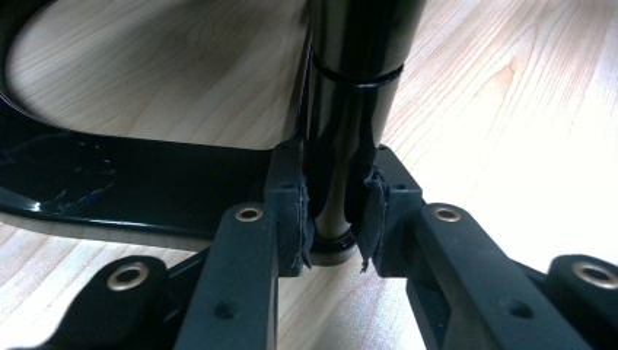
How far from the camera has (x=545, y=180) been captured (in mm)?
135

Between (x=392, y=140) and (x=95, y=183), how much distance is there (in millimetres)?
120

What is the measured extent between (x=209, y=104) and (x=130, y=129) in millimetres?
37

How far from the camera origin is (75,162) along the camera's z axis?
0.380 feet

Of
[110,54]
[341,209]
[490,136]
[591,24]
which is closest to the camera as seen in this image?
[341,209]

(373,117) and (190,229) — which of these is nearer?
(373,117)

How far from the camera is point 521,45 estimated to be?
7.34 inches

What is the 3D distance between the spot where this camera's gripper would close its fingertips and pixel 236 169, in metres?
0.04

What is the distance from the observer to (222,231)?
0.227 ft

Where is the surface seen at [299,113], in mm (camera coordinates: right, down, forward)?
(-4, -29, 149)

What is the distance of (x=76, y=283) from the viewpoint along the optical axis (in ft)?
0.35

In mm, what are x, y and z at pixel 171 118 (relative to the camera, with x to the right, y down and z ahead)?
(-64, -26, 148)

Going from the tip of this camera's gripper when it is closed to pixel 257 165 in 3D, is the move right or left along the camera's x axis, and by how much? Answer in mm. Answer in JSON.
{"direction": "left", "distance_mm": 30}

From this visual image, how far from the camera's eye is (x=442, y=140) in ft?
0.48

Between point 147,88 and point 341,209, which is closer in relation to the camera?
point 341,209

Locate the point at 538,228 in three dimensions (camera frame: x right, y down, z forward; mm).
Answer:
(90, 21, 122)

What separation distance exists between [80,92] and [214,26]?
0.269 feet

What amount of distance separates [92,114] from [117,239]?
3.14 inches

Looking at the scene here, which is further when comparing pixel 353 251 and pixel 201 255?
pixel 353 251

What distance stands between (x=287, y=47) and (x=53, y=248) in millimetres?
144

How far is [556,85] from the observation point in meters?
0.17

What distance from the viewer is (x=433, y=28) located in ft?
0.64

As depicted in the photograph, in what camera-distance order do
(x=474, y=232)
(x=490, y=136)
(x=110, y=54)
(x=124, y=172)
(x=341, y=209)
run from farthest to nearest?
1. (x=110, y=54)
2. (x=490, y=136)
3. (x=124, y=172)
4. (x=341, y=209)
5. (x=474, y=232)

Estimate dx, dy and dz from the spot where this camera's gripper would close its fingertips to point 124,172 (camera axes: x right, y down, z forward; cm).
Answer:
(-7.7, -0.7, 0.1)

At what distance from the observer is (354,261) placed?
10.1 cm

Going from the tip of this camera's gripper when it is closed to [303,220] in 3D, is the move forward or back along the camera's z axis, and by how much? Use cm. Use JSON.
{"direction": "back", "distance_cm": 2.7}

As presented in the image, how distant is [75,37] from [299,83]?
0.14 meters
